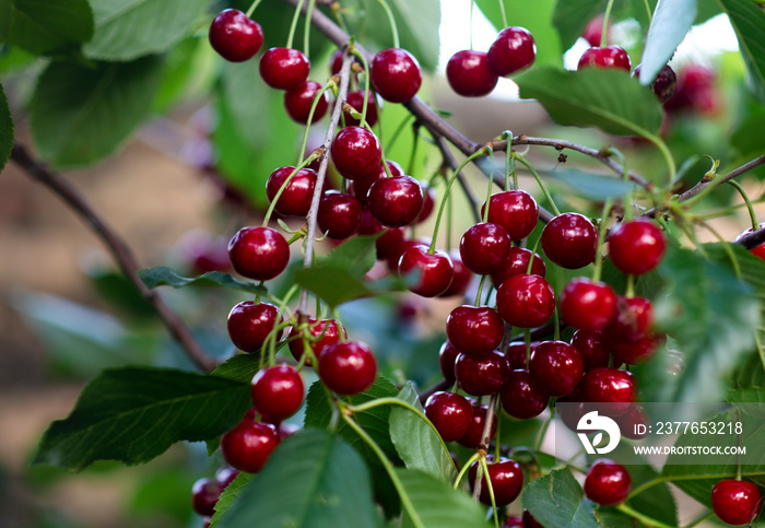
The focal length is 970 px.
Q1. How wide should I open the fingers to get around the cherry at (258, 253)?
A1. approximately 2.0 cm

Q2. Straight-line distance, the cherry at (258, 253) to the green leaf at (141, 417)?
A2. approximately 6.5 cm

